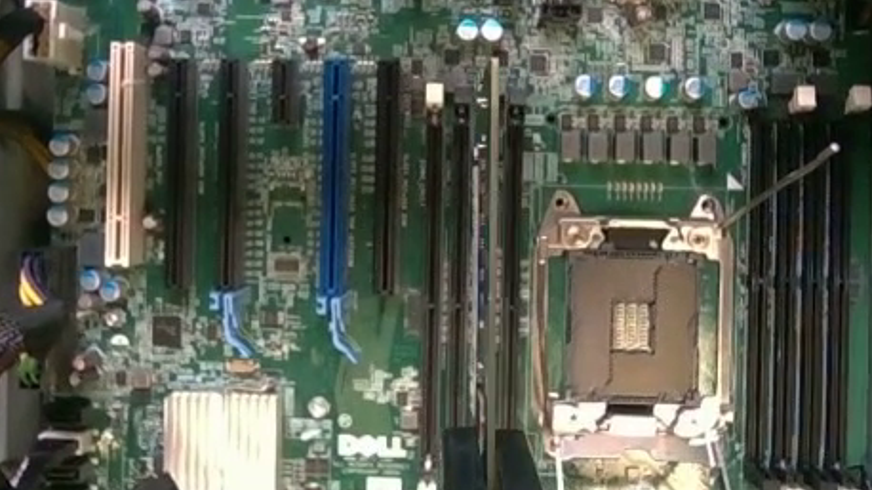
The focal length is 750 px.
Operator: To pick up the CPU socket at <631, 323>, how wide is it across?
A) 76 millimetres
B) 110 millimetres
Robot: A)
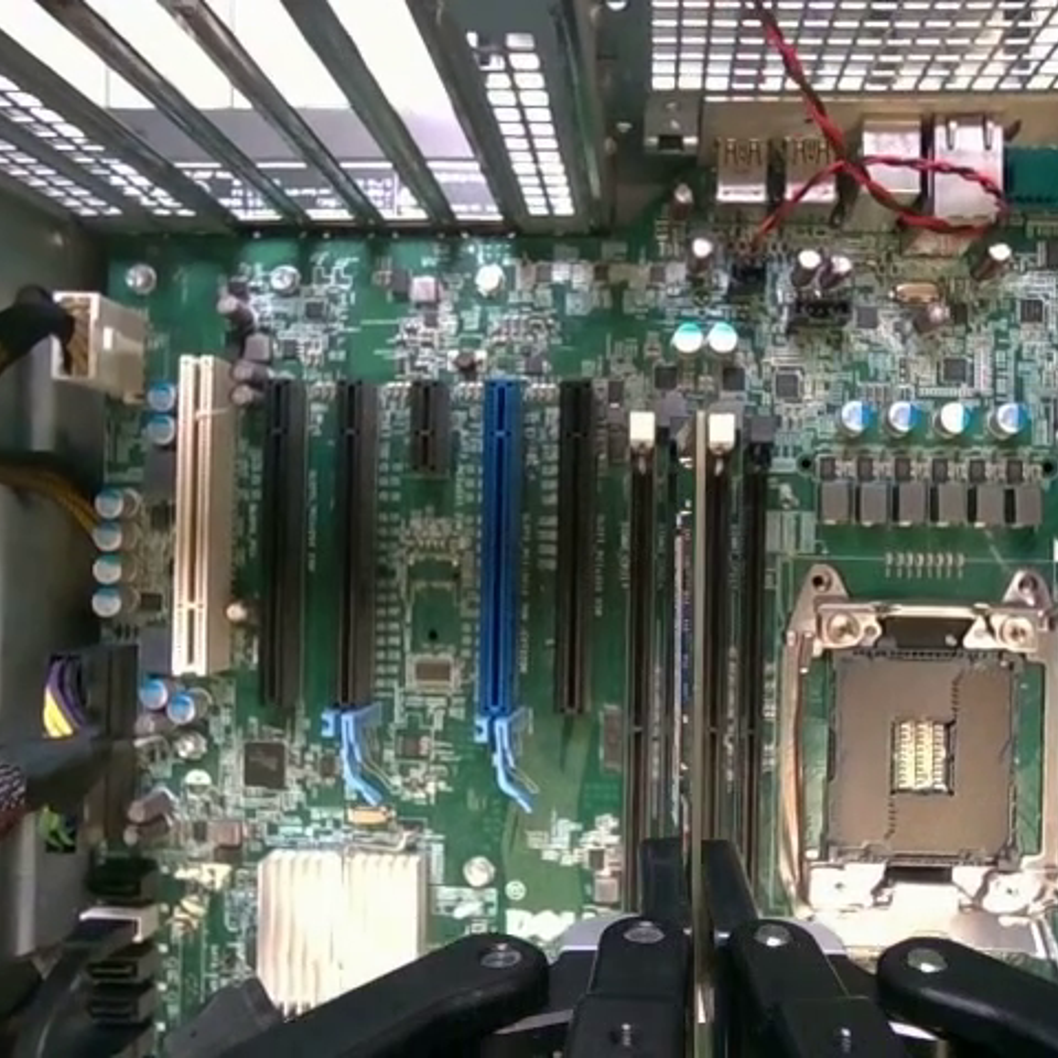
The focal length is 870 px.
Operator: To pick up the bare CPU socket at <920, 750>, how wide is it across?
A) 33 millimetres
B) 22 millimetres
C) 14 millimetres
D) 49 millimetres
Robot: D)
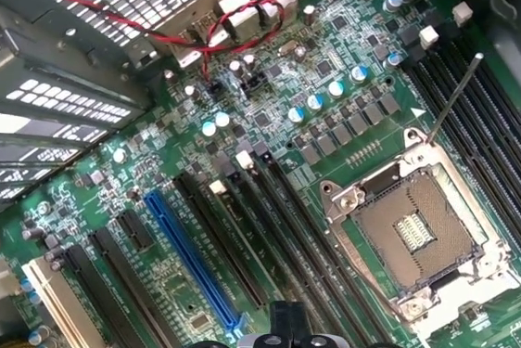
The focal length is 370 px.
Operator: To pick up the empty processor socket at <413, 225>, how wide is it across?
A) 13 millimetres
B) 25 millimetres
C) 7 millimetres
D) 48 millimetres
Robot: D)
